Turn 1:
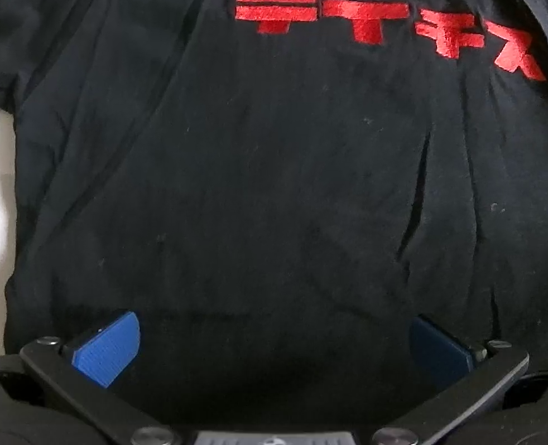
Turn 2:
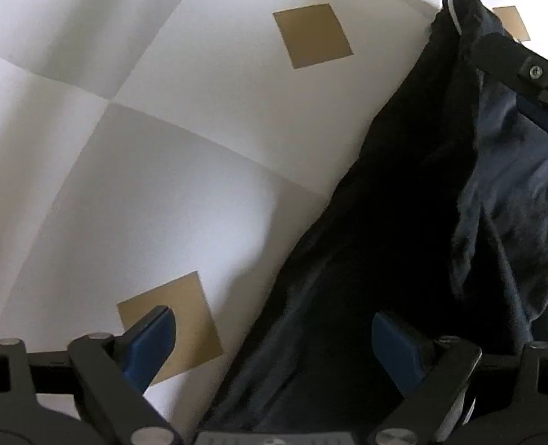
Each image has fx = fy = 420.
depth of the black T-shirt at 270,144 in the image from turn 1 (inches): 7.0
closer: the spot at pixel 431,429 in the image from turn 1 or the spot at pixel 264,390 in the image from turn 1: spot at pixel 431,429 in the image from turn 1
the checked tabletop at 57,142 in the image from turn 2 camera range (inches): 7.9
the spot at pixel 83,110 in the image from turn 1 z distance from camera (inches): 6.9
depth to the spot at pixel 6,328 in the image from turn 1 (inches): 6.0
